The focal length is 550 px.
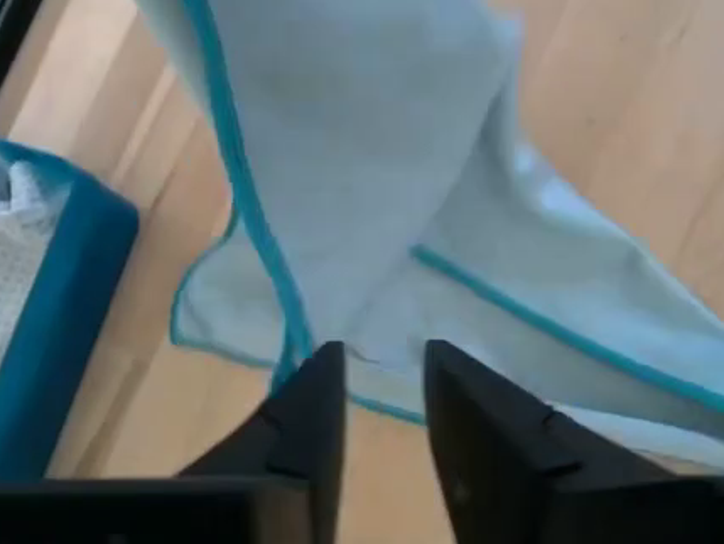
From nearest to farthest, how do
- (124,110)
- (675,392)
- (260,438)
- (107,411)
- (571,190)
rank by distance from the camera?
(260,438) → (675,392) → (571,190) → (107,411) → (124,110)

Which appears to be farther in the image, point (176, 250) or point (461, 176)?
point (176, 250)

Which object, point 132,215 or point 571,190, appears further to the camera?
point 132,215

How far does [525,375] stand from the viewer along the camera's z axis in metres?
0.260

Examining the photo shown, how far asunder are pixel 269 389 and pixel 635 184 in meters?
0.214

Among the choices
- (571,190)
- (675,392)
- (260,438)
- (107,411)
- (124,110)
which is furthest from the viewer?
(124,110)

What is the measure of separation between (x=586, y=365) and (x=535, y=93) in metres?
0.141

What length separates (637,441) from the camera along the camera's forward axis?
243mm

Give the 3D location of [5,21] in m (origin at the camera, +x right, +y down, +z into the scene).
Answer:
(-0.277, -0.195, 0.406)

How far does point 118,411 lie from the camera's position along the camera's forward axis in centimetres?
32.6

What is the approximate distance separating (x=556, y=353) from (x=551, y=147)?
0.342 ft

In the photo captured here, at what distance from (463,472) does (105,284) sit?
1.029 ft

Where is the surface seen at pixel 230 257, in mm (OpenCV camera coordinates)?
(-79, -9, 325)

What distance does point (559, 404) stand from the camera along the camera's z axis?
0.253 m

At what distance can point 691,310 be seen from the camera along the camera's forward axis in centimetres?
24.8

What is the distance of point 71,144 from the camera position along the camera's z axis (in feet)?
1.244

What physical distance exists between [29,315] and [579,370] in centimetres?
28.7

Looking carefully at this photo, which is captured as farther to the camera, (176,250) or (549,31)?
(176,250)

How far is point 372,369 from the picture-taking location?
280mm

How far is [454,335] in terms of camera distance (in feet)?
0.890

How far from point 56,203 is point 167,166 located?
0.075m

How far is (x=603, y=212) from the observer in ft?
0.887

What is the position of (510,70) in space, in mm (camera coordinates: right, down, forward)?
(76, -104, 285)
